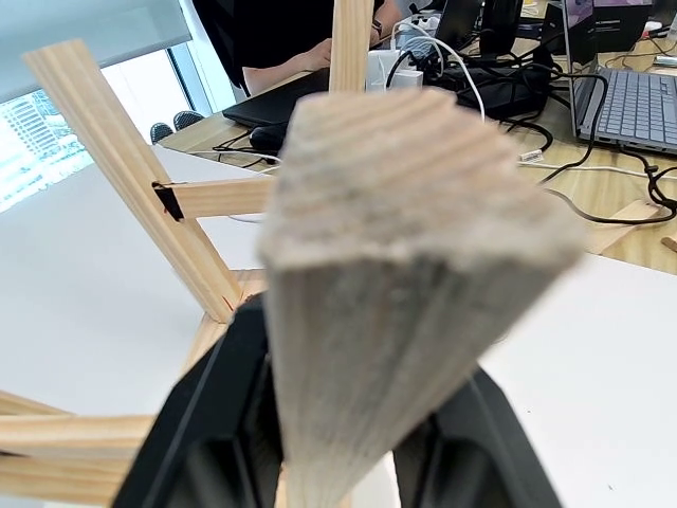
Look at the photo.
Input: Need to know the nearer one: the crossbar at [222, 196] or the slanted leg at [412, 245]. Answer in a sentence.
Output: Looking at the crossbar at [222, 196] and the slanted leg at [412, 245], the camera sits closer to the slanted leg.
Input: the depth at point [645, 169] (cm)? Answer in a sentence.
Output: The distance from the camera to point [645, 169] is 34.2 centimeters.
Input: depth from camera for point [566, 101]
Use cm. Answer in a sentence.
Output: Point [566, 101] lies at roughly 47.7 centimeters from the camera.
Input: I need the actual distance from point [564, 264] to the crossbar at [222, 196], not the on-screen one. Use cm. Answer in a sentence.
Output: The real-world distance between point [564, 264] and the crossbar at [222, 196] is approximately 18.9 centimeters.
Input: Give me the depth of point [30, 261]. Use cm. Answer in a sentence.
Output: Looking through the camera, point [30, 261] is about 38.8 centimeters away.
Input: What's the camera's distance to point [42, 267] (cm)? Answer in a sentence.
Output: In camera coordinates, point [42, 267] has a depth of 37.8 centimeters.
